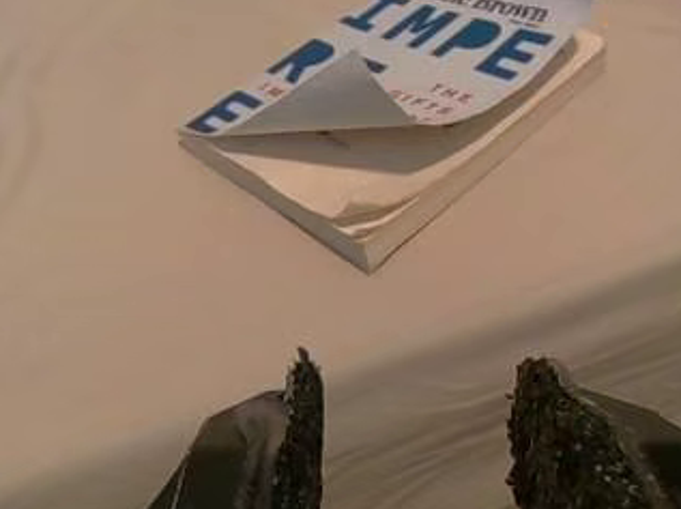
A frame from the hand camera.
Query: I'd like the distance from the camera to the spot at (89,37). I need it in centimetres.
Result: About 55.9 centimetres
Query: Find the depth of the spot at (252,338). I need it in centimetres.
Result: About 39.8 centimetres
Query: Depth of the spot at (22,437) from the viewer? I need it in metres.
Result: About 0.373 metres
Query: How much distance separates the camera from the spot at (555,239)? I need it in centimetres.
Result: About 42.4 centimetres
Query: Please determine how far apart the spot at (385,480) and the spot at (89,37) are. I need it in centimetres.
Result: About 33.1 centimetres
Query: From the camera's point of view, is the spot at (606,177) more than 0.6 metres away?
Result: No
